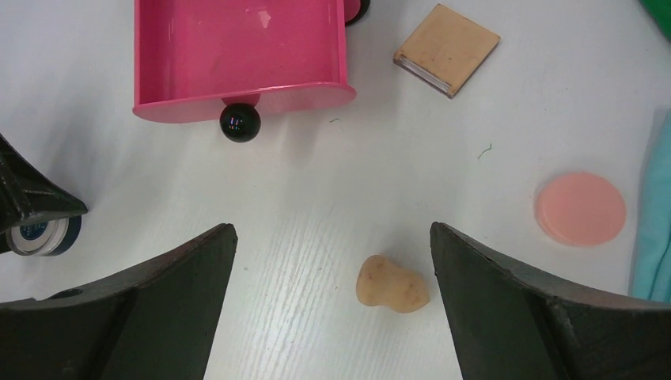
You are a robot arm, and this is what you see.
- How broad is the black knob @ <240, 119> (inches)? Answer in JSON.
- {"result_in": 1.1}
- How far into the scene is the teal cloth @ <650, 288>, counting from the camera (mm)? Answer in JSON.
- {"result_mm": 235}
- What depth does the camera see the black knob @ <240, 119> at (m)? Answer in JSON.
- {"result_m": 0.254}
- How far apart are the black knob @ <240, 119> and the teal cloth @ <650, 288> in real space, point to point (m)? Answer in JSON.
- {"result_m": 0.313}
